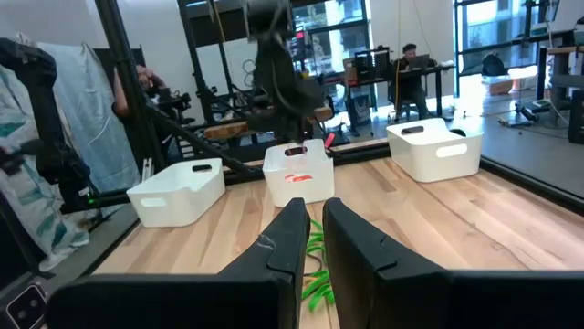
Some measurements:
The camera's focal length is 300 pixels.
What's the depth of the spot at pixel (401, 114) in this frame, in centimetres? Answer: 361.9
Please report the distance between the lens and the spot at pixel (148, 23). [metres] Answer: 3.351
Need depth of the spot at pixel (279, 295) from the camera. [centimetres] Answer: 3.5
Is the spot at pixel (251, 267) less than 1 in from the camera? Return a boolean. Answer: False
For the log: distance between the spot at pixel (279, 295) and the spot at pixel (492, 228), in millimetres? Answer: 469
